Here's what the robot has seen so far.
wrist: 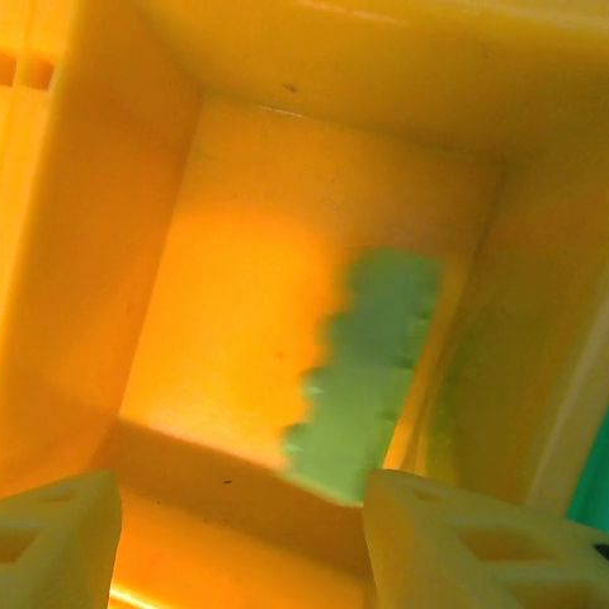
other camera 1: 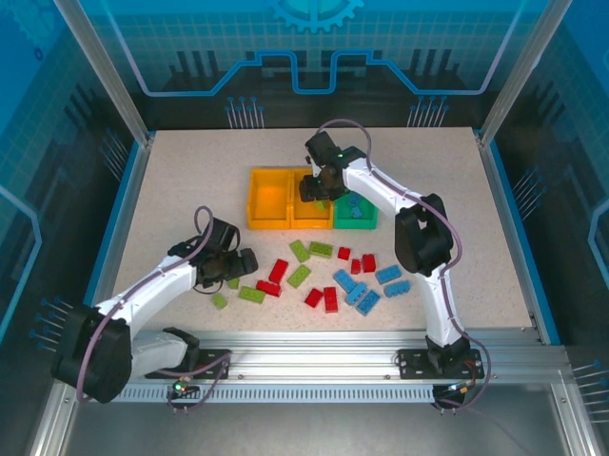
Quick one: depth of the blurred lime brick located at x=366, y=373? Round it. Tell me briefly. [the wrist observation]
16 centimeters.
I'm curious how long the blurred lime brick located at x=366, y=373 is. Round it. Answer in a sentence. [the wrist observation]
It's 8 centimeters long.
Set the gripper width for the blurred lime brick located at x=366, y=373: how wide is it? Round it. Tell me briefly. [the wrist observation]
Best guess: 3 centimeters.
